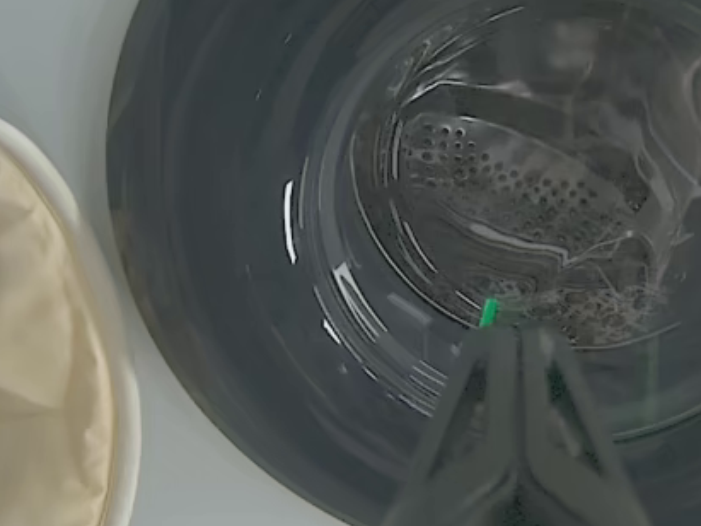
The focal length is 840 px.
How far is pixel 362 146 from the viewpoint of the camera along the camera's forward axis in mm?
504

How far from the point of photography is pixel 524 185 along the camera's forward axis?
1.673 feet

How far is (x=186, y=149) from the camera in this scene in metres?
0.47

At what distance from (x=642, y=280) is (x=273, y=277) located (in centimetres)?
22.3

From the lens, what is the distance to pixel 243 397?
55.1 cm

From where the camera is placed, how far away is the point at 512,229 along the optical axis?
527mm

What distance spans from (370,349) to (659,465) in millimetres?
201

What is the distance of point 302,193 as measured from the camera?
0.51m

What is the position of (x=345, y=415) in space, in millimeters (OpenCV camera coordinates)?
(-3, 97, 553)

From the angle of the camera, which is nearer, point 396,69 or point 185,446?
point 396,69

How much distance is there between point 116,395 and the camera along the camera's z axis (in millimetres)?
576

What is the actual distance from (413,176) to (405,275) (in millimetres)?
72

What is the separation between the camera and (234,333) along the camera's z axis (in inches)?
20.94

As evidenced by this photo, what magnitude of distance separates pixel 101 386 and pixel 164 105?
0.20 meters

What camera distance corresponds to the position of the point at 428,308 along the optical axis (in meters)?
0.57

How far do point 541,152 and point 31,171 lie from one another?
280 millimetres

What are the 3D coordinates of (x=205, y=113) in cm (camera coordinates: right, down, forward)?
(-7.3, -7.6, 45.9)

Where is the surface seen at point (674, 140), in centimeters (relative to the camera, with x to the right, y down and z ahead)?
(18.2, -7.0, 46.0)

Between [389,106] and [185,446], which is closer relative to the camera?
[389,106]

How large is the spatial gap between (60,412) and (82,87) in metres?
0.20
